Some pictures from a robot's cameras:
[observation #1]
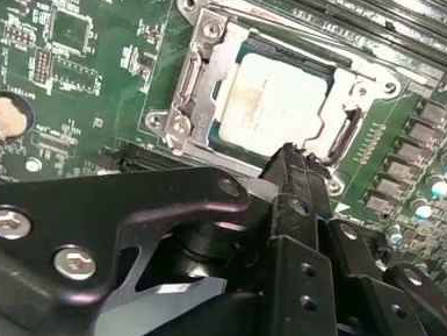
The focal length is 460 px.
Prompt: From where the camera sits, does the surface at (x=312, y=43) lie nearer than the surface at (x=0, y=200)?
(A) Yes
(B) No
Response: B

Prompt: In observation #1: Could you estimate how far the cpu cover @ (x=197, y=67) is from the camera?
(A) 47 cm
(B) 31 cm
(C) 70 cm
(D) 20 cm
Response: D

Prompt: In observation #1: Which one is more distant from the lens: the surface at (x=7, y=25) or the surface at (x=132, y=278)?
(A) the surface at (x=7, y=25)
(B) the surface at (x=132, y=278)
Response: A

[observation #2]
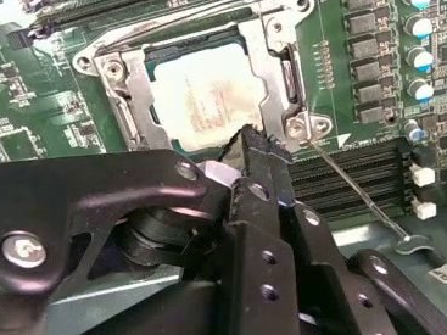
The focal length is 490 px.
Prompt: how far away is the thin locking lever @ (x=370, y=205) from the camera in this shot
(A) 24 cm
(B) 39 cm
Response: A

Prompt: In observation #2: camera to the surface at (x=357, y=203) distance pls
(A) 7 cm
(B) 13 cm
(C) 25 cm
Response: C

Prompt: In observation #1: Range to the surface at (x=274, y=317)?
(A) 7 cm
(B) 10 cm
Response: A

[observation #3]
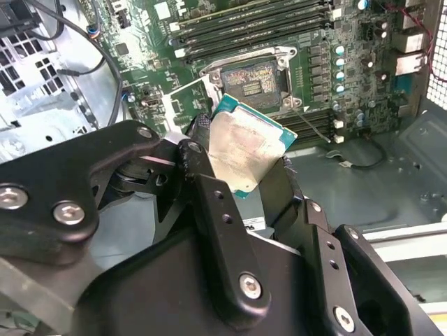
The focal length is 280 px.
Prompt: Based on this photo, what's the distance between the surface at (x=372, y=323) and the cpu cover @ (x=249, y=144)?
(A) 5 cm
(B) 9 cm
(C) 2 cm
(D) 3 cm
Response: B

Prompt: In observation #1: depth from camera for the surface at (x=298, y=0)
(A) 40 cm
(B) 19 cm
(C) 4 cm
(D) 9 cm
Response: B

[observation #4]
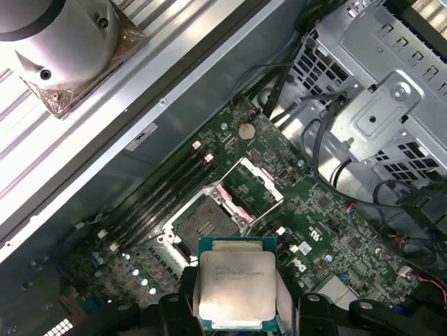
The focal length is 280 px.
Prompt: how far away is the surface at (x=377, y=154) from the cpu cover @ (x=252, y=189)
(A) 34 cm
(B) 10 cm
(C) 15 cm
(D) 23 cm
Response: C

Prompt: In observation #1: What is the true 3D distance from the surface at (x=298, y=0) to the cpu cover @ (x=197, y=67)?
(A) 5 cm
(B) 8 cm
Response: A

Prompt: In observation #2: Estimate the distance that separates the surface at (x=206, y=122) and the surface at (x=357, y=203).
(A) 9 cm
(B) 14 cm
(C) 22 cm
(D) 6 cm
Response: A

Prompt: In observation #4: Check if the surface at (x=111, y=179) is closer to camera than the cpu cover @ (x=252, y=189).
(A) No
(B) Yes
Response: B

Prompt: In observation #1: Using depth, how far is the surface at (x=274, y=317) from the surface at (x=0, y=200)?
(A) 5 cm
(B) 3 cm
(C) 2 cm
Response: A

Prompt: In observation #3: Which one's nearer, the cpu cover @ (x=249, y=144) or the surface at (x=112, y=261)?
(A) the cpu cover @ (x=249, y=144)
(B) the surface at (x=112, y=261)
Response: A

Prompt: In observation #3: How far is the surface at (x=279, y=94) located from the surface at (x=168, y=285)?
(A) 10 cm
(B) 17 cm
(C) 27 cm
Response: C

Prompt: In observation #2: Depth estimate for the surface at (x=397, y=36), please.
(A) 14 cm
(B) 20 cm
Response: B

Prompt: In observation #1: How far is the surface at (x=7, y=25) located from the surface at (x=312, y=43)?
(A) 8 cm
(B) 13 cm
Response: B

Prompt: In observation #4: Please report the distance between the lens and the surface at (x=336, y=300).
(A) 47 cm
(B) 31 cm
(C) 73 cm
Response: B

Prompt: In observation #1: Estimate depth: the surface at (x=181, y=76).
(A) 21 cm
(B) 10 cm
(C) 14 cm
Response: A

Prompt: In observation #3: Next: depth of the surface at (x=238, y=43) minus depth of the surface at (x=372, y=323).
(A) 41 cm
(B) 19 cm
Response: B

